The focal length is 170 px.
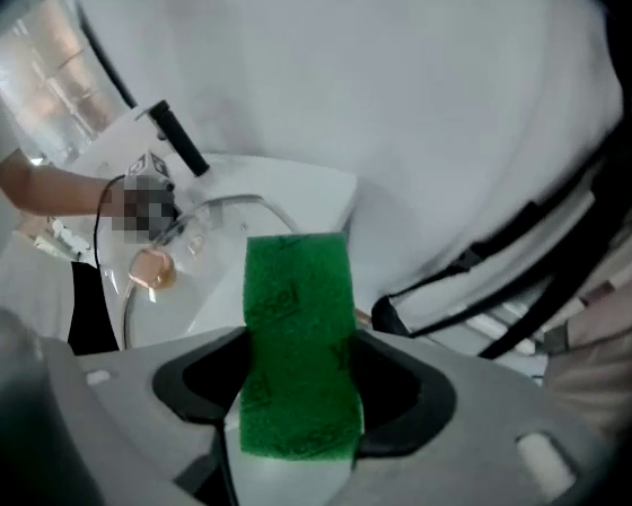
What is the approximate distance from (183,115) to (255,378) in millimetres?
571

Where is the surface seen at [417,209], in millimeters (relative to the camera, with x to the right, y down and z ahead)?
(135, -56, 207)

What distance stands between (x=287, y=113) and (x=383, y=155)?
0.455 feet

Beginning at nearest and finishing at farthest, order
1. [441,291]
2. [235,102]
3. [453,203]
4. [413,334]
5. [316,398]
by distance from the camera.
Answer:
[316,398] < [453,203] < [235,102] < [441,291] < [413,334]

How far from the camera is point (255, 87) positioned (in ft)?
0.542

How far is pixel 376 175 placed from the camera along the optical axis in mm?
202

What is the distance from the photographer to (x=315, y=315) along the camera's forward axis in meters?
0.104

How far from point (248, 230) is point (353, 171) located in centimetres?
16.6

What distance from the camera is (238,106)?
0.208 metres

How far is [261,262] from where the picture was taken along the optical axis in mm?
108

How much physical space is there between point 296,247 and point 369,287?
0.384m

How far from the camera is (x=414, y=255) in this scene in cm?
27.9

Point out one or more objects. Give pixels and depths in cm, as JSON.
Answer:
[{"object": "sponge", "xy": [297, 346], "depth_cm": 9.9}]

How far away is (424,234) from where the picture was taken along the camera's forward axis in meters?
0.230

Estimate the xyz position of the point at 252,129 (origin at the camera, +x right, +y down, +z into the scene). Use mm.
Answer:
(-108, -216, 241)

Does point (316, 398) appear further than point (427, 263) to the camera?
No

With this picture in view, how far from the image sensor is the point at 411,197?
7.75 inches

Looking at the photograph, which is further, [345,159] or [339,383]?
[345,159]
